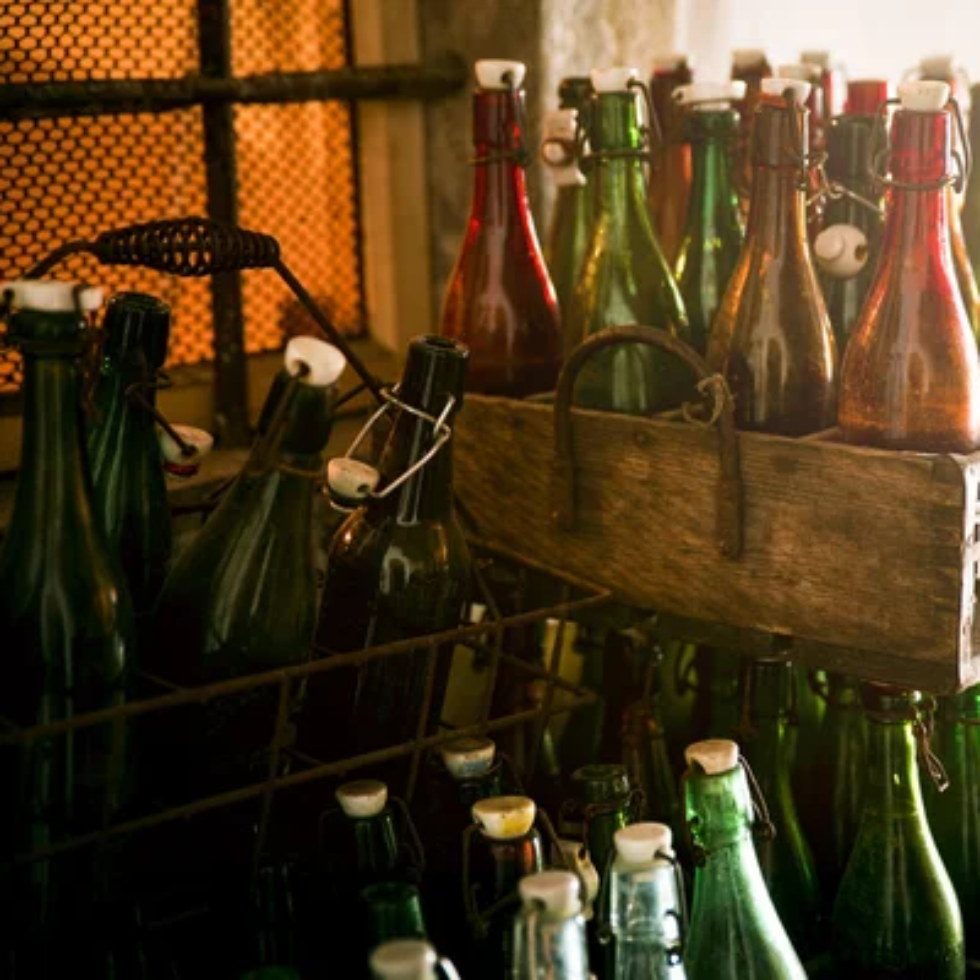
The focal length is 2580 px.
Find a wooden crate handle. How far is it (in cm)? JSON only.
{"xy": [719, 420], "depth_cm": 130.5}
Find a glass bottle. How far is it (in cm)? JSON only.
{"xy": [52, 628], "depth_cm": 118.0}
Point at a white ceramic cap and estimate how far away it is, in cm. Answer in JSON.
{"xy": [50, 295], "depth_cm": 111.5}
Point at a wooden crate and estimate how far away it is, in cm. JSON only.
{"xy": [875, 515], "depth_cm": 126.6}
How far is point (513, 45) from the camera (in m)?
1.629
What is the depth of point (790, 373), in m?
1.364
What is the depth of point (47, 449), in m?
1.165
